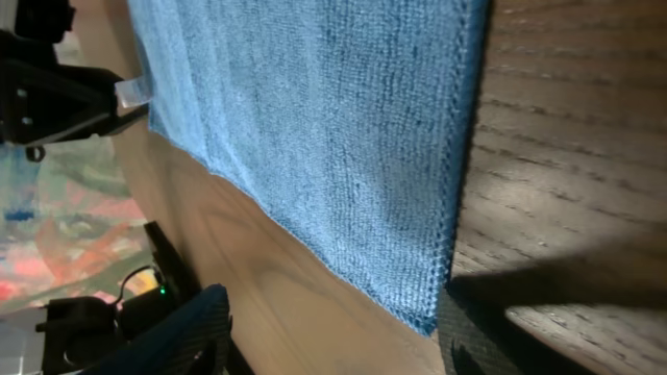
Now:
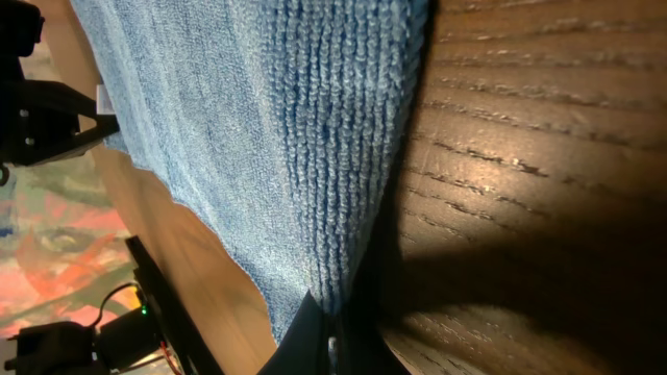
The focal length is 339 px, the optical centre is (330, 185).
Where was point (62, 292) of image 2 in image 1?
[76, 276]
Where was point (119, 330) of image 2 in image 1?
[139, 307]
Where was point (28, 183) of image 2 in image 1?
[50, 170]
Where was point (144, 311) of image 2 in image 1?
[162, 291]
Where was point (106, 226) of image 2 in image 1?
[121, 215]
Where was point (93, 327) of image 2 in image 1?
[115, 304]
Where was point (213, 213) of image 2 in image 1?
[250, 175]
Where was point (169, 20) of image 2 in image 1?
[225, 5]
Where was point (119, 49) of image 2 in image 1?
[166, 34]
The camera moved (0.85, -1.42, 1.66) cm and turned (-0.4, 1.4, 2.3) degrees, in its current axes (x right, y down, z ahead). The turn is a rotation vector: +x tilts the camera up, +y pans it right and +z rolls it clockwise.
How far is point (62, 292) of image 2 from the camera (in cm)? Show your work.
Match in image 1: (76, 276)
Lens distortion: small
Without the rotation = (76, 276) rotated by (0.4, -1.4, -2.3) degrees = (67, 286)
Parallax in y = 286 - 292 = -6 px, too small to triangulate
Depth by eye ≈ 117.6 cm
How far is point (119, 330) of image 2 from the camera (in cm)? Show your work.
Match in image 1: (139, 307)
Lens distortion: small
Without the rotation = (139, 307) rotated by (0.4, -1.4, -2.3) degrees = (134, 314)
Parallax in y = 314 - 330 = -16 px
Pixels from centre = 314 - 185 = 129 px
Depth = (focal length × move down - pixels from centre × move ahead) / parallax = (339 × (-1.42) - 129 × 1.66) / (-16) = (-481.38 - 214.14) / (-16) = -695.52 / (-16) = 43.5 cm
